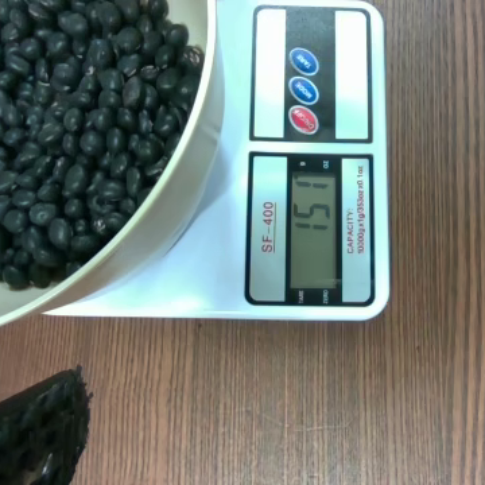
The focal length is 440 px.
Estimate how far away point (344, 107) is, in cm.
20.1
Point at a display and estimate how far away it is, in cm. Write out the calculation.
Location: (314, 186)
Endpoints: (313, 173), (313, 287)
Size in the image = 287 - 173 = 114 px
True size ≈ 5.1 cm
Depth = focal length * true size / size in the image = 440 * 5.1 / 114 = 19.7 cm
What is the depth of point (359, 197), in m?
0.20
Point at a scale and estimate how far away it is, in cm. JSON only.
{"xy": [278, 256], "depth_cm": 19.0}
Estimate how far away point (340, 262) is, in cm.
19.0
